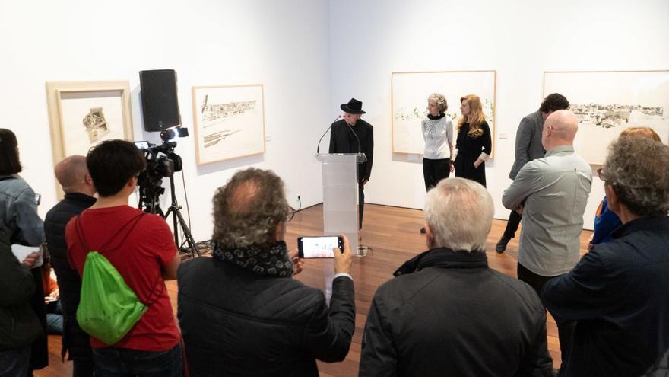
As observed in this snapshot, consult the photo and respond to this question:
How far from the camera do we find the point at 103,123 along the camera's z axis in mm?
5441

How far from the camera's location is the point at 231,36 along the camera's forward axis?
682 centimetres

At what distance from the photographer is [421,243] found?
643 cm

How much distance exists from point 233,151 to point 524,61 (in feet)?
13.0

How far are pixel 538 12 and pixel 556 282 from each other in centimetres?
580

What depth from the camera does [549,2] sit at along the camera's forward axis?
6738 mm

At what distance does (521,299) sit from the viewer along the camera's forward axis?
1.61m

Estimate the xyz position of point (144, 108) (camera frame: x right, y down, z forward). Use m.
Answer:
(-2.00, -0.84, 5.69)

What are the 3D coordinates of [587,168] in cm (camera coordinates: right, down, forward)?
(143, -11, 306)

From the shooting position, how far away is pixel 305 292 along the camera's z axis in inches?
63.2

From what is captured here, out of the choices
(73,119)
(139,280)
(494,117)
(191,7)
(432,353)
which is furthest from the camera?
(494,117)

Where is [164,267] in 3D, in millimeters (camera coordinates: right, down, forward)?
(-679, 316, 2168)

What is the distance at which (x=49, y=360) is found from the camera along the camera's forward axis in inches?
149

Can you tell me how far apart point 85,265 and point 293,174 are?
20.5ft

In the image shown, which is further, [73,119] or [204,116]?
[204,116]

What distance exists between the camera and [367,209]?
27.1 feet

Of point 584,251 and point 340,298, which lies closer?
point 340,298

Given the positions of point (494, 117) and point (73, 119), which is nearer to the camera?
point (73, 119)

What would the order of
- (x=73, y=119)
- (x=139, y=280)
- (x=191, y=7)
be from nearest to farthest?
(x=139, y=280) → (x=73, y=119) → (x=191, y=7)

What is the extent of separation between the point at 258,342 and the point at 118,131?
461 centimetres

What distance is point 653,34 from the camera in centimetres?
625

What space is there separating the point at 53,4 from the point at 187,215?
8.60 feet

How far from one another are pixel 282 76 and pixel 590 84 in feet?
13.3
